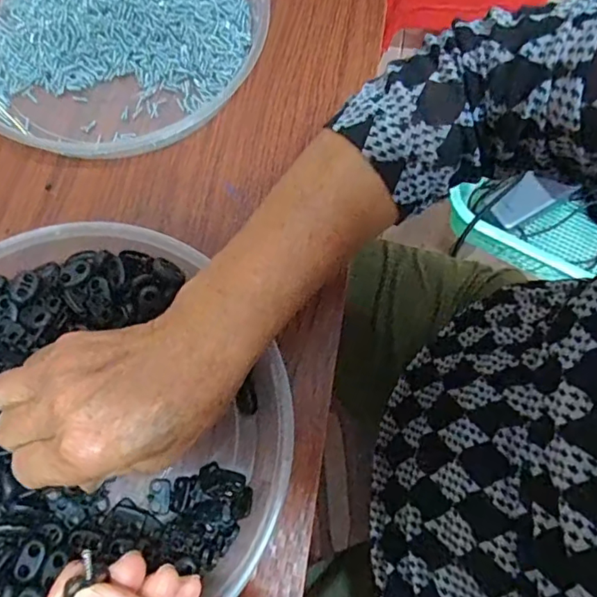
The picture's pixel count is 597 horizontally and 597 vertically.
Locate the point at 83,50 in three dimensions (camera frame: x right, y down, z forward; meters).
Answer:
(-0.164, -0.189, 0.379)

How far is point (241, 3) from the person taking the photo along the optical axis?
1.326 feet

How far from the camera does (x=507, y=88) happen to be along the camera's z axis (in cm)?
25.0

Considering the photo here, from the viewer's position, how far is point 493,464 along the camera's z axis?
302mm

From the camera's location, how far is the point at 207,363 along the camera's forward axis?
0.238 meters

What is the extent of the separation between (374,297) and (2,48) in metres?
0.372

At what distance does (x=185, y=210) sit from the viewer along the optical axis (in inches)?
14.11

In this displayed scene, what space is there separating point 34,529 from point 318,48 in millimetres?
381

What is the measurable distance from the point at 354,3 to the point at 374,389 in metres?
0.337

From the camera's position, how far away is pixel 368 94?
27.3cm

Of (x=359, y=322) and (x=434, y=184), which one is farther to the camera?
(x=359, y=322)

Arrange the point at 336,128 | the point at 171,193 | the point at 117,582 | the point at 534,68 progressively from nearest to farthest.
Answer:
the point at 117,582
the point at 534,68
the point at 336,128
the point at 171,193

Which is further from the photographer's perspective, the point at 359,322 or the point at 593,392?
the point at 359,322

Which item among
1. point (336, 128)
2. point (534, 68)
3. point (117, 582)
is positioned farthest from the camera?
point (336, 128)

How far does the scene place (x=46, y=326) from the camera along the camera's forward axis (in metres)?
0.287

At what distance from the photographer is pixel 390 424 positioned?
1.320 feet

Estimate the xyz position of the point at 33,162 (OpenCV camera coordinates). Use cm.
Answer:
(-19.2, -9.9, 36.3)

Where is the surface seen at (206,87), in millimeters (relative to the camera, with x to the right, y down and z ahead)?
(-69, -159, 384)

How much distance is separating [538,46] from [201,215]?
0.719ft

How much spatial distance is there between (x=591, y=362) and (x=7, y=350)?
0.957 feet

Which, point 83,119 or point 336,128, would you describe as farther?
point 83,119

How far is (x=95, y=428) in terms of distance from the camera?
8.64 inches

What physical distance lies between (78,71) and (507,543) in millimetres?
415
